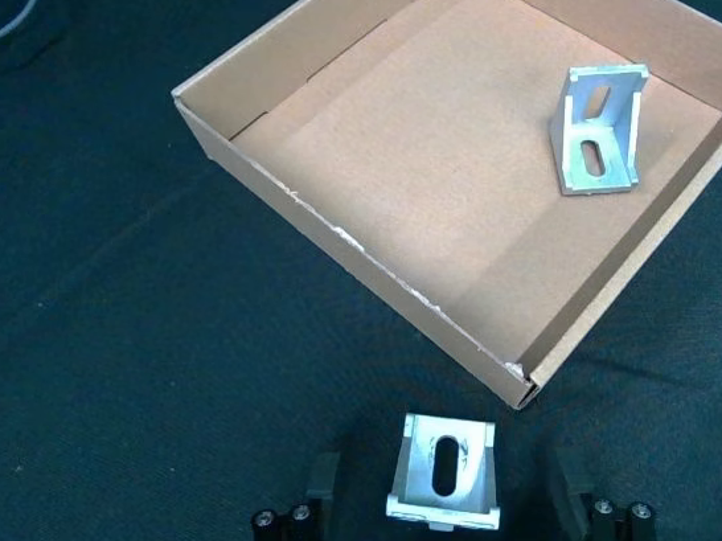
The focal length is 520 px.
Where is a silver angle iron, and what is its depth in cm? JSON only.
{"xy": [444, 467], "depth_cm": 19.0}
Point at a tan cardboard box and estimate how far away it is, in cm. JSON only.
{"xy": [369, 265], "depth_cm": 20.2}
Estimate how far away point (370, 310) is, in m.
0.230
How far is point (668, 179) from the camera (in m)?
0.253
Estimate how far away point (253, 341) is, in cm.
22.5
